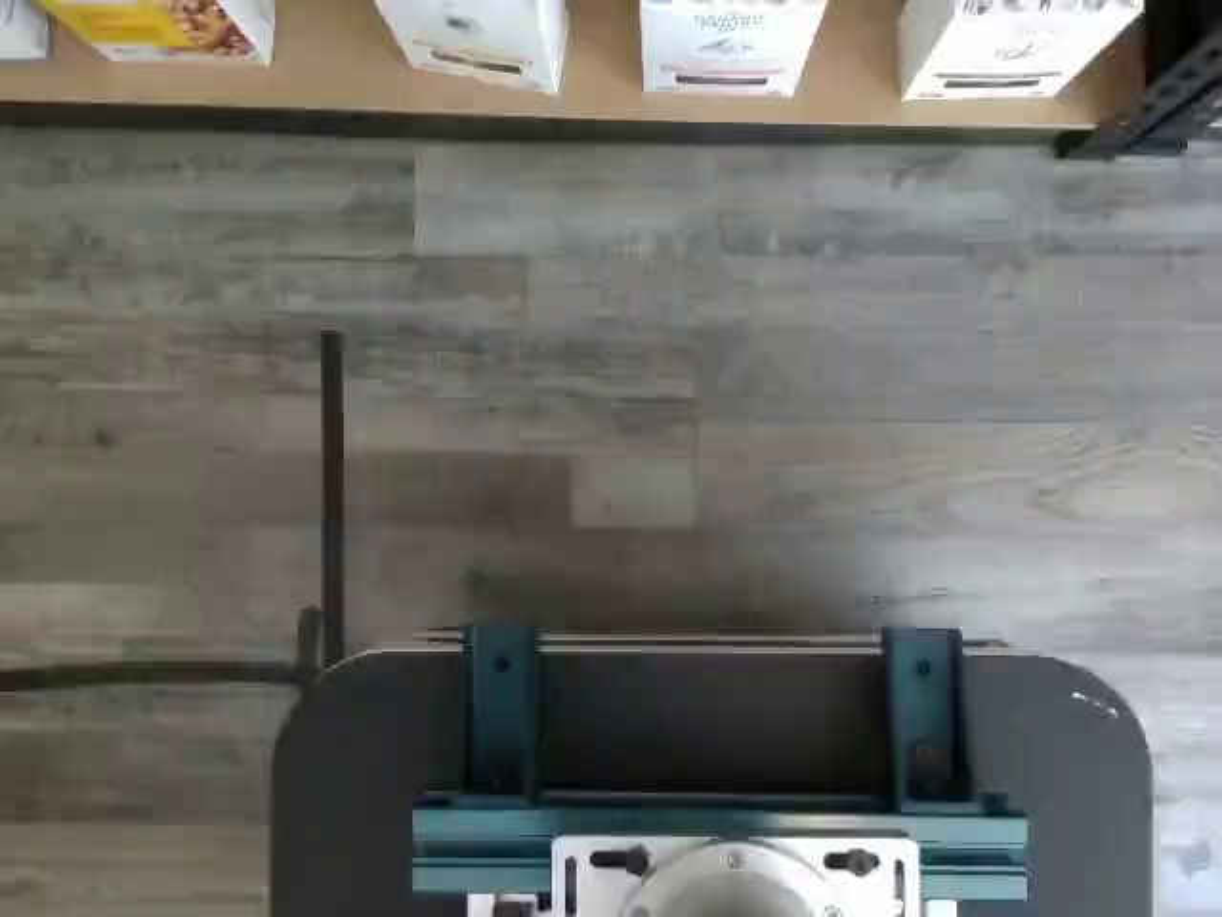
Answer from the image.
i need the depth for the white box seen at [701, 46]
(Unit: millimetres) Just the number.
809
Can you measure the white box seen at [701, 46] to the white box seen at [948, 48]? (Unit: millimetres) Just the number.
169
